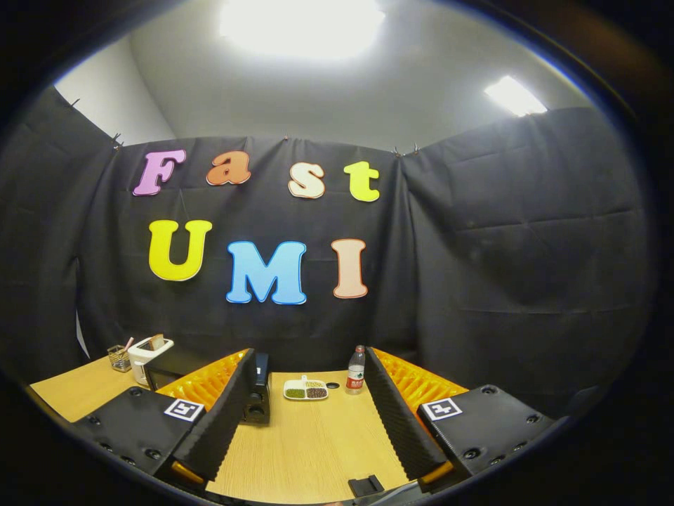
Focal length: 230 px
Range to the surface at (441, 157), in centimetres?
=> The depth is 106.6 centimetres.
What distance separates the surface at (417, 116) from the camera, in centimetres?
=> I'd estimate 202.0 centimetres.
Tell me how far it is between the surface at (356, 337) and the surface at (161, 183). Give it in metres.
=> roughly 1.337 metres
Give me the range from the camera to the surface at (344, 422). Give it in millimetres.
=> I'd estimate 470 millimetres.
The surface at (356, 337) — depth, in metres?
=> 1.018 metres.
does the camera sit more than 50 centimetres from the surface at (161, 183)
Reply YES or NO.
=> YES
